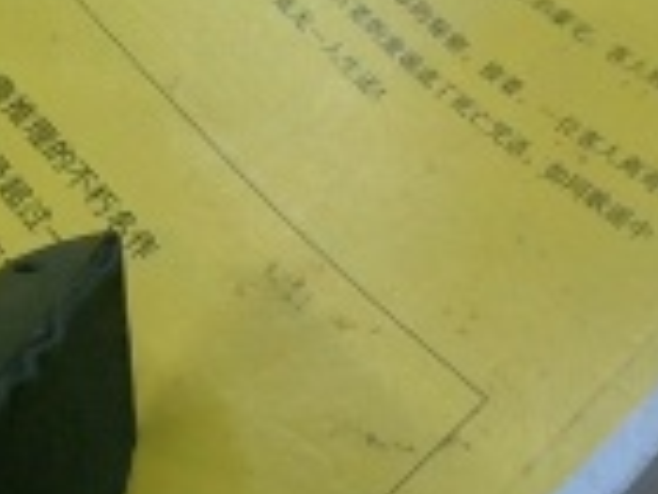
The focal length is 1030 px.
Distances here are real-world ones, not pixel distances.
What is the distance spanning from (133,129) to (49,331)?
0.172 ft

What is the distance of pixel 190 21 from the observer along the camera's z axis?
12.9cm

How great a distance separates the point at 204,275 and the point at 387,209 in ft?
0.069

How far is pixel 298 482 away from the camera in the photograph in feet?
0.324

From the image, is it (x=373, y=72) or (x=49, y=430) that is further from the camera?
(x=373, y=72)

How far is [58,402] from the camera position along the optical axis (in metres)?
0.074

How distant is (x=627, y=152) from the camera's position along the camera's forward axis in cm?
10.9

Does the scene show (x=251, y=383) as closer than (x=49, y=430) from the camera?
No

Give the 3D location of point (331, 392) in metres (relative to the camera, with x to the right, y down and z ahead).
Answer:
(0.000, 0.015, 0.103)

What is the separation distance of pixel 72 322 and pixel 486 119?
5.7 centimetres

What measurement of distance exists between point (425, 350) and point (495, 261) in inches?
0.48

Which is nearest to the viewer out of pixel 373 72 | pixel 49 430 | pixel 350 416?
pixel 49 430

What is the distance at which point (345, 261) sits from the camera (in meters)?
0.109

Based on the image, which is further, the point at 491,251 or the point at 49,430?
the point at 491,251

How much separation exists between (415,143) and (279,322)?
0.086 feet

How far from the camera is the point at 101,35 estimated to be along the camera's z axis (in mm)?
127

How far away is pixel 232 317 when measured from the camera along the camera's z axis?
0.108m

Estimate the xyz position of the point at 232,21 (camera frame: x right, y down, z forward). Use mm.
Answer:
(-12, -28, 129)

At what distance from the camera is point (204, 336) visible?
0.349 feet

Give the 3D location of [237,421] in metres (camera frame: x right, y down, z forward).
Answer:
(-0.009, 0.017, 0.099)

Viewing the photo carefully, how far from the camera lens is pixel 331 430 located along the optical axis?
0.330 ft

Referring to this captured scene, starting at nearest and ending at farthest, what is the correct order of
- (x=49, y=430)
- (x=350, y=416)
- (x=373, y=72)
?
(x=49, y=430) < (x=350, y=416) < (x=373, y=72)
